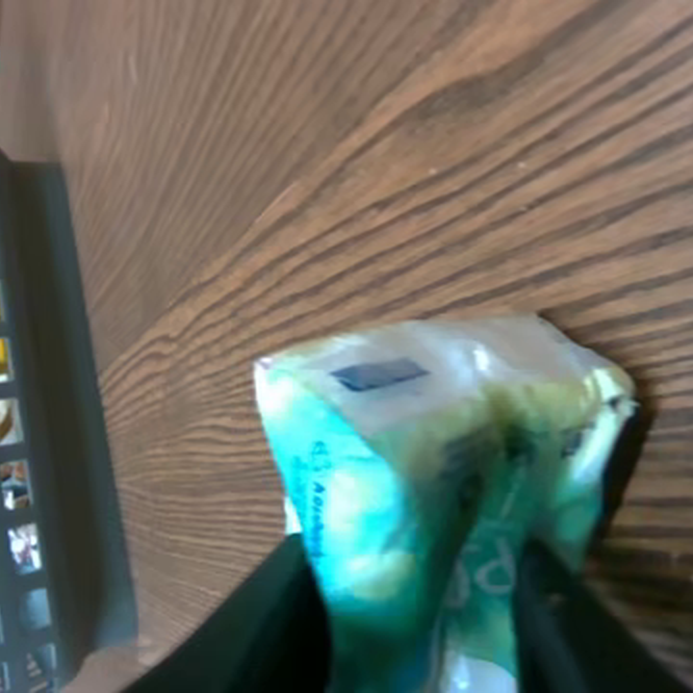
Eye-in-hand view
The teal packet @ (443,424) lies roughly 1.2 in from the fingertips.
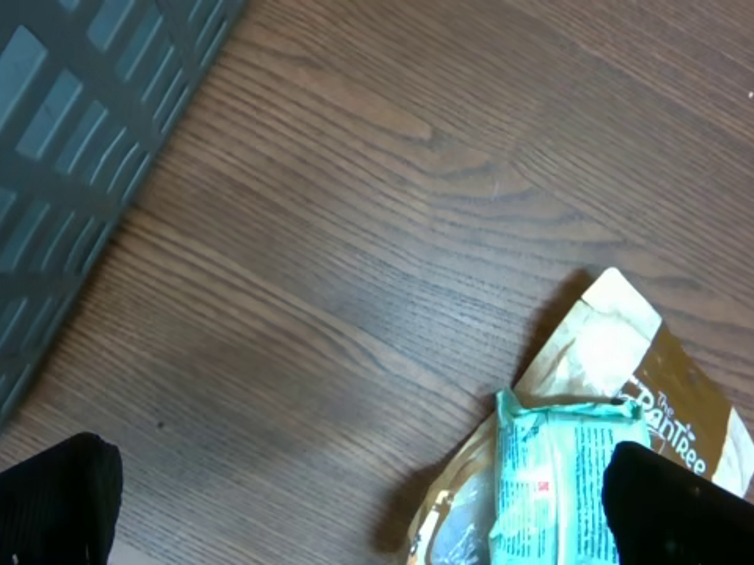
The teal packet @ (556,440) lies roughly 7.4 in from the fingertips.
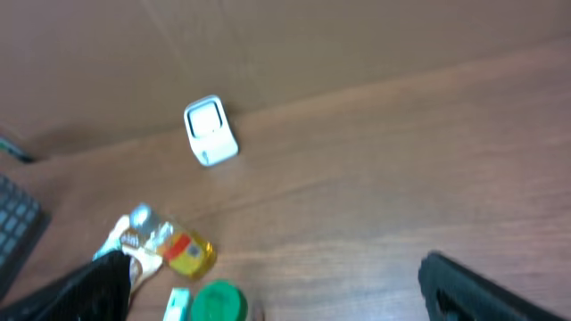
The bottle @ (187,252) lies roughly 14.5 in from the fingertips.
